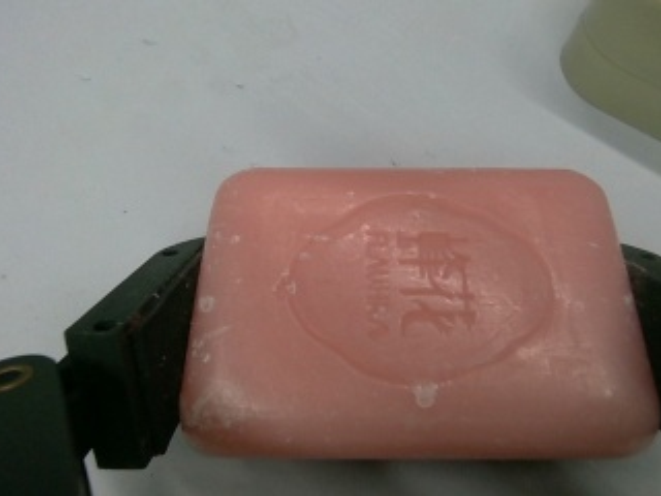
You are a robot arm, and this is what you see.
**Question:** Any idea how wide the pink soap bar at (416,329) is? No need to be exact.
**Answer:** My estimate is 5 centimetres.

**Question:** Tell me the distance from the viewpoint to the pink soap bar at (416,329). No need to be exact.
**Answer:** Approximately 7 centimetres.

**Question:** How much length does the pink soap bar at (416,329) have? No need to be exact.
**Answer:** Roughly 7 centimetres at its longest.

